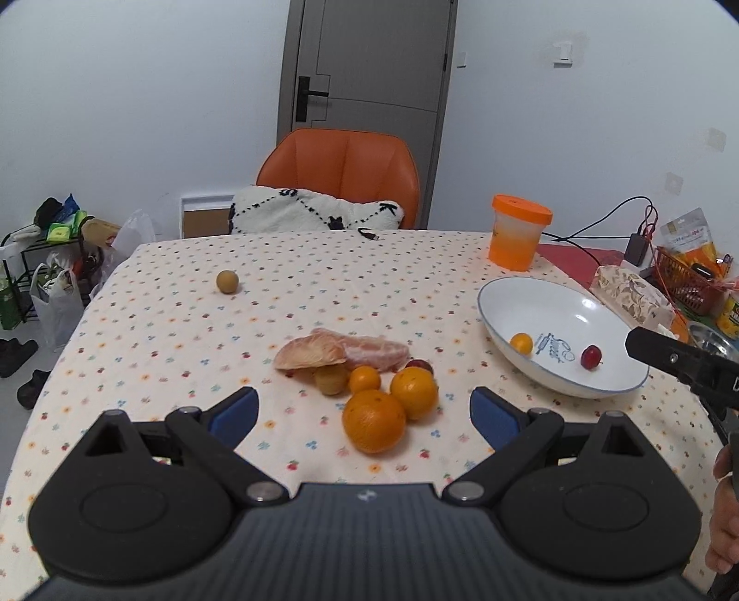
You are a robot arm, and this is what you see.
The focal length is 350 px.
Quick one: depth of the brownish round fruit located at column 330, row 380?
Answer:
The depth is 25.0cm.
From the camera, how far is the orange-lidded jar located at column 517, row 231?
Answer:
Close to 48.9cm.
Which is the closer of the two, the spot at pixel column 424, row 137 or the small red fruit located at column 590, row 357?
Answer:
I'd say the small red fruit located at column 590, row 357.
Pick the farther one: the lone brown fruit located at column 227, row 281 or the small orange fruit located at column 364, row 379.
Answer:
The lone brown fruit, by depth.
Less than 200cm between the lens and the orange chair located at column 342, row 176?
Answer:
yes
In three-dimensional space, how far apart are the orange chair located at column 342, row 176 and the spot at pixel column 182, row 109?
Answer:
101.6cm
